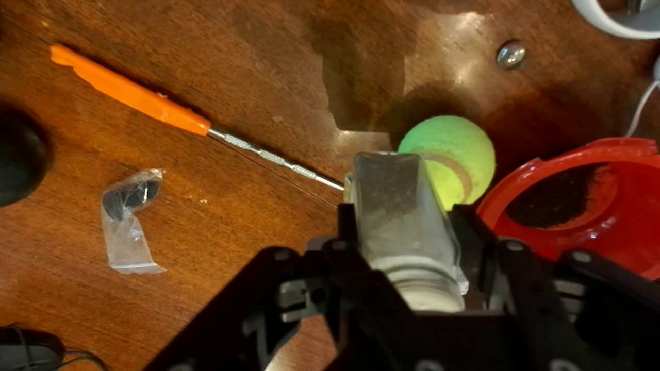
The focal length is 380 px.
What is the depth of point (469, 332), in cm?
9.0
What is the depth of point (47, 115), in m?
0.271
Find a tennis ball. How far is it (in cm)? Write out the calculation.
Pixel: (450, 142)
Edge pixels: (424, 120), (483, 193)
Apparent size = √((483 - 424)² + (193 - 120)²) = 94 px
Physical size ≈ 5.9 cm
Depth = focal length · physical size / apparent size = 380 · 5.9 / 94 = 23.9 cm
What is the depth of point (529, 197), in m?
0.296
